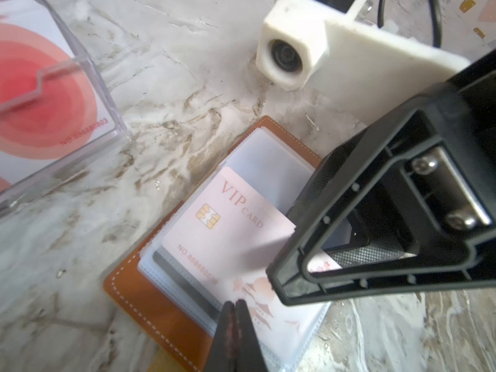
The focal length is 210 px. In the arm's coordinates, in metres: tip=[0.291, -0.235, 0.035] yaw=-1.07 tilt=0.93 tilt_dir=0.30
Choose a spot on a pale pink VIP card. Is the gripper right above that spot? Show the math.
Pale pink VIP card: pixel (230, 232)
Spot straight below the gripper: (220, 314)
Gap right in the picture ≈ -0.002 m
Gap up in the picture ≈ 0.036 m
Picture right, in the arm's axes = (cos(yaw), sin(yaw)) = (cos(-1.07), sin(-1.07)) = (0.480, -0.877)
Picture up, in the arm's axes = (-sin(yaw), cos(yaw)) = (0.877, 0.480)
Move = gap right × picture right + gap up × picture up = -0.002 × (0.480, -0.877) + 0.036 × (0.877, 0.480) = (0.031, 0.019) m
Goal = tip + move = (0.291, -0.235) + (0.031, 0.019) = (0.322, -0.216) m
Length of the move = √(0.031² + 0.019²) = 0.036 m
Lined up (within 0.02 m)? 0.036 ≥ 0.02, so no
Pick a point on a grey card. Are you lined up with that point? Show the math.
Grey card: pixel (178, 267)
Spot straight below the gripper: (220, 314)
Gap right in the picture ≈ -0.025 m
Gap up in the picture ≈ 0.021 m
Picture right, in the arm's axes = (cos(yaw), sin(yaw)) = (cos(-1.07), sin(-1.07)) = (0.480, -0.877)
Picture up, in the arm's axes = (-sin(yaw), cos(yaw)) = (0.877, 0.480)
Move = gap right × picture right + gap up × picture up = -0.025 × (0.480, -0.877) + 0.021 × (0.877, 0.480) = (0.006, 0.032) m
Goal = tip + move = (0.291, -0.235) + (0.006, 0.032) = (0.297, -0.203) m
Length of the move = √(0.006² + 0.032²) = 0.033 m
Lined up (within 0.02 m)? 0.033 ≥ 0.02, so no
